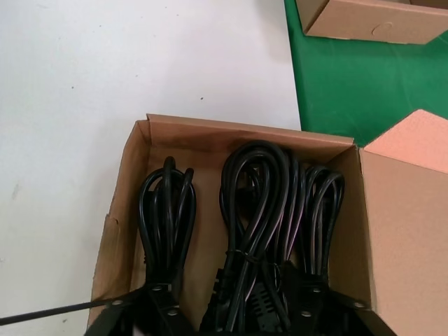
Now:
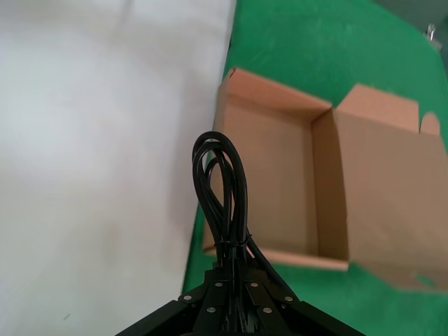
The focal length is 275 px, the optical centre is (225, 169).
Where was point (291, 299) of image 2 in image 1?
on the gripper
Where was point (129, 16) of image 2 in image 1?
out of view
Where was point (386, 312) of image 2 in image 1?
out of view
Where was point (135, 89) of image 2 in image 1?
out of view
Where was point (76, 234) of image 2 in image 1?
[181, 34]
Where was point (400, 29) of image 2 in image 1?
out of view
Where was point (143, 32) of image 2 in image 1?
out of view
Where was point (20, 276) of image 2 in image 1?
[148, 71]
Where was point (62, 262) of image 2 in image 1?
[178, 58]
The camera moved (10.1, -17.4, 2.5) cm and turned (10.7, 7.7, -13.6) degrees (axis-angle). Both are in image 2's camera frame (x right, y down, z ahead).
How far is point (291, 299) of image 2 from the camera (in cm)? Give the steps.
Same point in image 1: it moves with the camera, so can't triangulate
Estimated depth: about 10.8 cm
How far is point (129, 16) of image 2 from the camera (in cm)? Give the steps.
Same point in image 1: out of view, so can't triangulate
Estimated depth: about 42.0 cm
